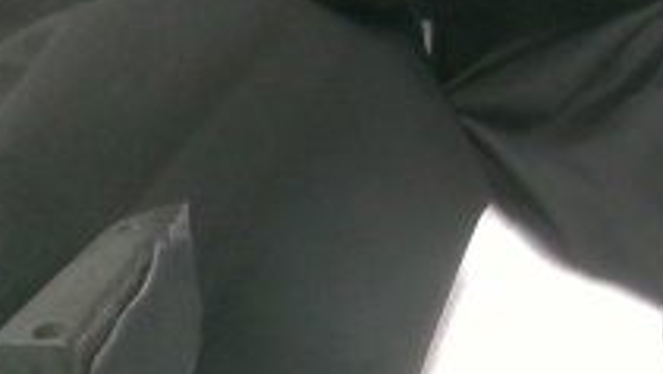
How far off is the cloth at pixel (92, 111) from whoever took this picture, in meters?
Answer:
around 0.126m
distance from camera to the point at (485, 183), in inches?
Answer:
around 6.4in
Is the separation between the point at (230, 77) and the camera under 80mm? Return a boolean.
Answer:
false
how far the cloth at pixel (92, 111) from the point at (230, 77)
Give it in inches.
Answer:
around 1.0in
